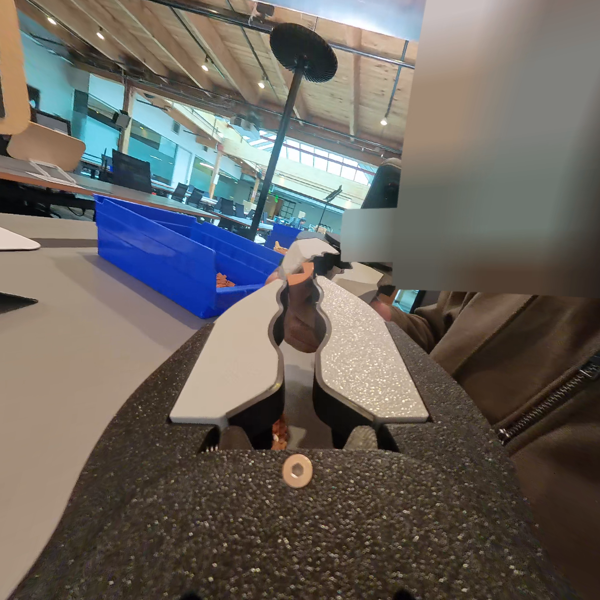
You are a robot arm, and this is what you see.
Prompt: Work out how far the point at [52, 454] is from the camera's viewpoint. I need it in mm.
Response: 146 mm.

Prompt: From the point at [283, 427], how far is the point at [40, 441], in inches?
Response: 6.2 in.

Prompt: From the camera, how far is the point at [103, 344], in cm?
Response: 24.5 cm.

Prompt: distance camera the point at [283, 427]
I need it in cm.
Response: 21.9 cm.

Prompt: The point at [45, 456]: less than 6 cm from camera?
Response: No.

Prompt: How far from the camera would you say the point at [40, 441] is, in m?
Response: 0.150 m.

